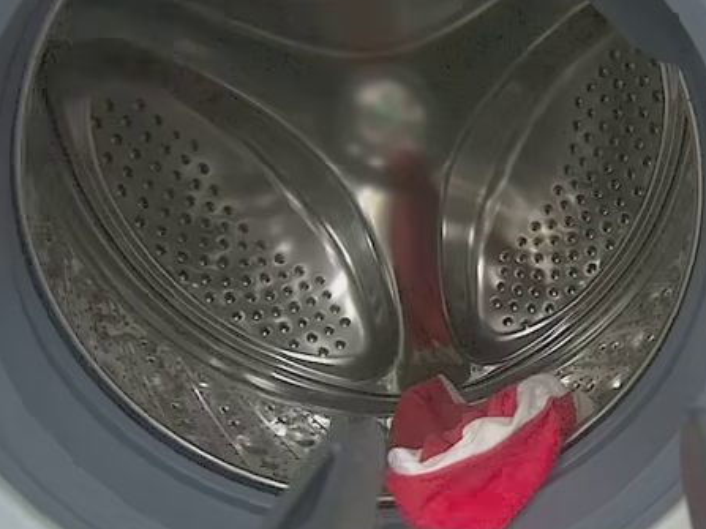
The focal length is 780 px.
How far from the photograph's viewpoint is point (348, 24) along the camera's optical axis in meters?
0.580

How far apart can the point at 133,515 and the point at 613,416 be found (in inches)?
8.57

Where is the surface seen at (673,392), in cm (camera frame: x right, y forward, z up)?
(14.1, 32.0, -5.7)

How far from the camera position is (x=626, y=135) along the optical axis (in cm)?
57.1

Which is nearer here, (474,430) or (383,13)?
(474,430)

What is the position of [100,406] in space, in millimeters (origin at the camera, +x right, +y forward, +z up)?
(-110, 372, -64)

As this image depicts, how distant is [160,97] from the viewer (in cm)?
61.7

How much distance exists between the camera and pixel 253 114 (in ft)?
2.045

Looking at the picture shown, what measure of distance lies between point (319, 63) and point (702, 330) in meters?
0.381

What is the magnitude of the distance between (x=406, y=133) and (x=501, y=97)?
81mm

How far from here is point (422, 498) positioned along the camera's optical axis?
364 mm

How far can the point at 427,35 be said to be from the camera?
579mm

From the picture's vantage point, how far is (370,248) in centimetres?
66.1

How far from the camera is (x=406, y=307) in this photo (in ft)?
2.210

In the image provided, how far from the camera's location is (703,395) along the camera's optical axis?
0.977 feet

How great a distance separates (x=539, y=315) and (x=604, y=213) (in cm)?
10.5

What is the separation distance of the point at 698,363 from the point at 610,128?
30.8 cm

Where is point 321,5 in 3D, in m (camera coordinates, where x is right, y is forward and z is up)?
(-0.019, 0.572, 0.183)
